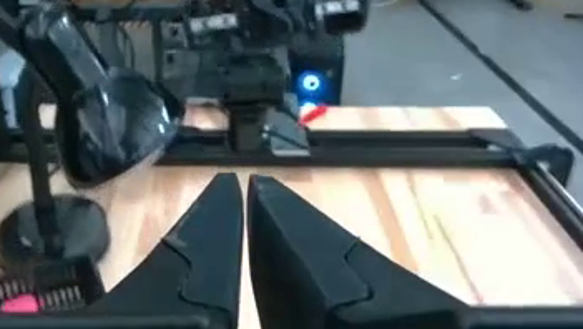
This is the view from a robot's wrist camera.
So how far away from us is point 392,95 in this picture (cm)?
288.5

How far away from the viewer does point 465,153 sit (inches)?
30.7

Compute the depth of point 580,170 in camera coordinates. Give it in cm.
238.7

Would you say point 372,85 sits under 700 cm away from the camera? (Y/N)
Y

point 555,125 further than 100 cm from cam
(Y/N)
Y

